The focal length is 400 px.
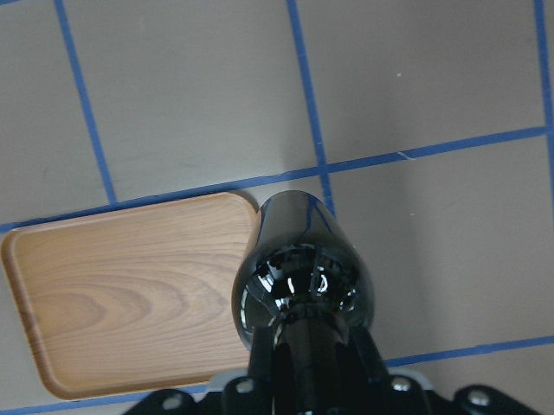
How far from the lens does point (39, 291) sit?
0.484 meters

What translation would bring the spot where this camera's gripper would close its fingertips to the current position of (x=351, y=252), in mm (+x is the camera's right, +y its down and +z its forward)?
(24, -36, 44)

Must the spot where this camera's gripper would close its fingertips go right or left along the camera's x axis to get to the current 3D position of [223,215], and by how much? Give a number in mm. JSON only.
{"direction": "left", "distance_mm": 75}

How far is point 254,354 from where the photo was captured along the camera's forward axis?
13.6cm

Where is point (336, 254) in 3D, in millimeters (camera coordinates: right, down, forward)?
(28, 22, 196)

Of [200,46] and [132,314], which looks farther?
[132,314]

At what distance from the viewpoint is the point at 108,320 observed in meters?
0.486

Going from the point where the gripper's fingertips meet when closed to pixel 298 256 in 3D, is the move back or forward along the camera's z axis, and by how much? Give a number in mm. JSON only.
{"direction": "forward", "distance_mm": 30}

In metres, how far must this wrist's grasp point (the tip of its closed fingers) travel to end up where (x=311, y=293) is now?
0.029

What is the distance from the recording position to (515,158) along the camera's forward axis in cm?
43.0

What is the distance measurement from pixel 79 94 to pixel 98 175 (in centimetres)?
9.0

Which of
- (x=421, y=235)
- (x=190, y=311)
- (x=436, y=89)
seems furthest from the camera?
(x=190, y=311)

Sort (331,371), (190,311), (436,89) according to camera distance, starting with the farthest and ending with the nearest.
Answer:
(190,311)
(436,89)
(331,371)

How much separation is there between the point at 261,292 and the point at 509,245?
0.371 meters

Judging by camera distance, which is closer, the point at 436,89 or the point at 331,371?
the point at 331,371

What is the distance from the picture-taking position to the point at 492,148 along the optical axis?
430 mm

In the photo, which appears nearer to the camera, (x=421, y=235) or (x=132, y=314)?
(x=421, y=235)

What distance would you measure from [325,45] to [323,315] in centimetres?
33.4

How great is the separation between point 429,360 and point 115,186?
1.376ft

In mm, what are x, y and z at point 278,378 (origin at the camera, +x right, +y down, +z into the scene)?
(0, 55, 131)

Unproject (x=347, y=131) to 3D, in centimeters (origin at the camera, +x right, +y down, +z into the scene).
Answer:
(7.4, -8.4, 43.4)

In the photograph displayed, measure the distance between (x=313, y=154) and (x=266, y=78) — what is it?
0.096 meters

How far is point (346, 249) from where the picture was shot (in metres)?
0.203

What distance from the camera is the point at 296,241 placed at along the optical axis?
198 millimetres

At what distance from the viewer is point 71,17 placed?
1.405 ft

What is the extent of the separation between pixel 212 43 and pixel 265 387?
39.0 centimetres

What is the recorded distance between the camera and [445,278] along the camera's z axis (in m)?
0.457
